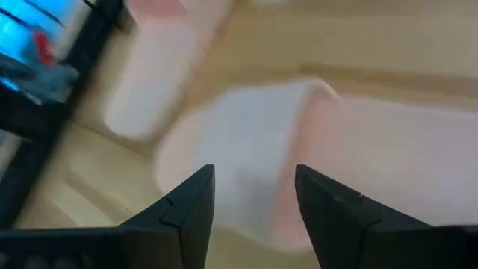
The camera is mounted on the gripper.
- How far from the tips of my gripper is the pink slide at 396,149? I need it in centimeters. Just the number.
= 9.8
